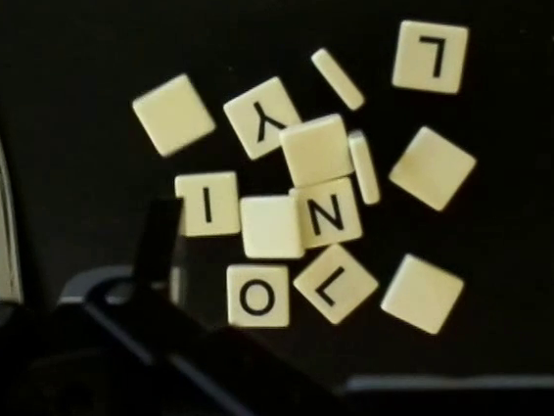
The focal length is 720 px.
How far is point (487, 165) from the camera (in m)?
0.211
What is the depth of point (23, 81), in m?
0.223
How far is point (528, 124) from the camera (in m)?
0.208
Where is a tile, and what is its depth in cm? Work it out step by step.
Pixel: (422, 293)
Edges: (392, 279), (451, 309)
Apparent size = sqrt((451 - 392)**2 + (309 - 279)**2) = 66 px
True size ~ 2.0 cm
Distance = focal length * true size / apparent size = 720 * 2.0 / 66 = 21.8 cm
